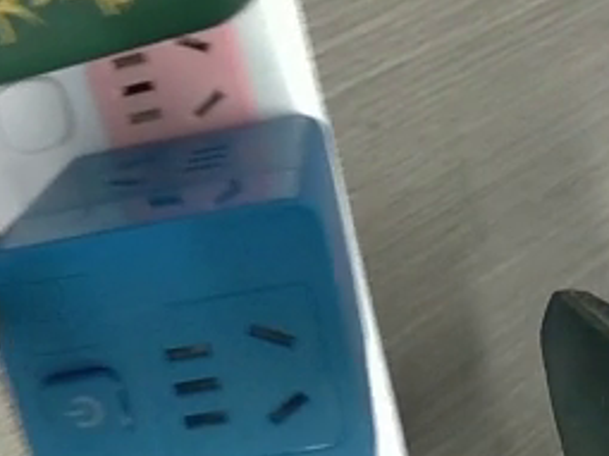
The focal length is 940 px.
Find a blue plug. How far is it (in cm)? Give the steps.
Location: (182, 342)
Edges: (6, 366), (357, 306)
Size in the image = √((357 − 6)² + (366 − 306)²) = 356 px
Physical size ≈ 5.7 cm
Distance = focal length × physical size ÷ size in the image = 940 × 5.7 ÷ 356 = 15.1 cm
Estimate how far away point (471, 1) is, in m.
0.311
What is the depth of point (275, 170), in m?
0.159
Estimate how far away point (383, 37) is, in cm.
29.3
